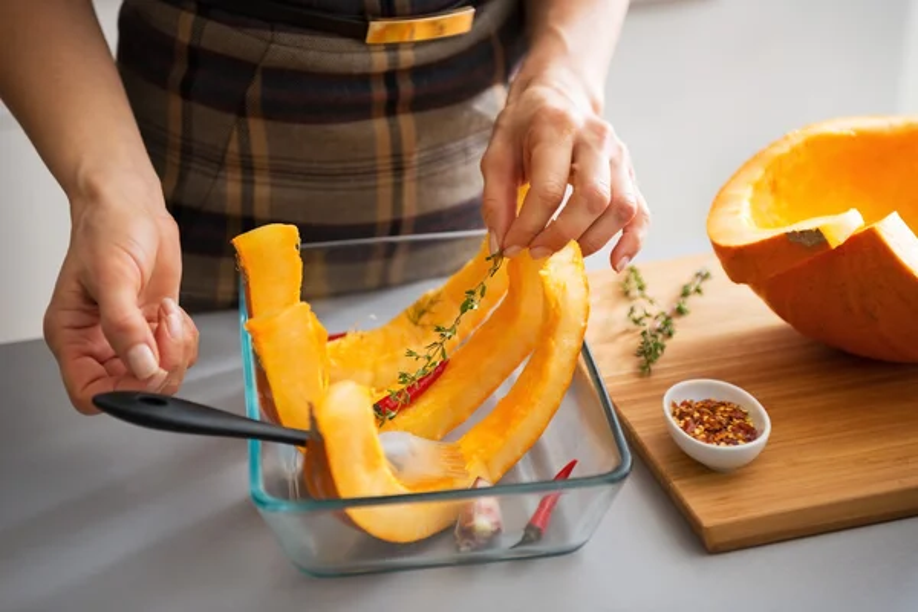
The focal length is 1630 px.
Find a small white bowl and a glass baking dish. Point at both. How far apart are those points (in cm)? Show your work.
Small white bowl: at (712, 450), depth ≈ 98.6 cm
Glass baking dish: at (514, 491), depth ≈ 89.1 cm
Offset across the image ≈ 12.4 cm
Depth offset = 98.6 − 89.1 = 9.5 cm
Total distance = √(offset across the image² + depth offset²) = √(12.4² + 9.5²) = 15.6 cm
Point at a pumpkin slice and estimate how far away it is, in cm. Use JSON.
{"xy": [482, 438], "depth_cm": 98.3}
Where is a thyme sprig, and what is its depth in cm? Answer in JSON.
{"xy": [444, 337], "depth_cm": 102.1}
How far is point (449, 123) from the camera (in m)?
1.206
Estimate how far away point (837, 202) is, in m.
1.201
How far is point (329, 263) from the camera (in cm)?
114.1
